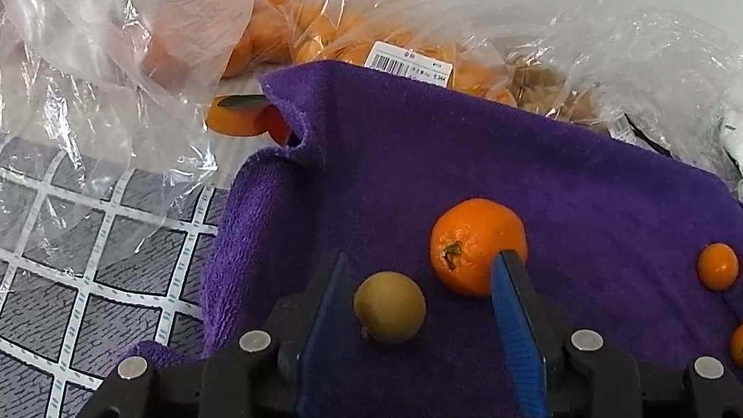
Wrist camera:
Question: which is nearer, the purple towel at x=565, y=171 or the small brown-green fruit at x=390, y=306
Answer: In the depth comparison of the purple towel at x=565, y=171 and the small brown-green fruit at x=390, y=306, the closer one is the small brown-green fruit.

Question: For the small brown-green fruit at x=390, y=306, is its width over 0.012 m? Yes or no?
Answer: yes

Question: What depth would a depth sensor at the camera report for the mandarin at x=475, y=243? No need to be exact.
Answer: The camera depth at the mandarin at x=475, y=243 is 0.17 m.

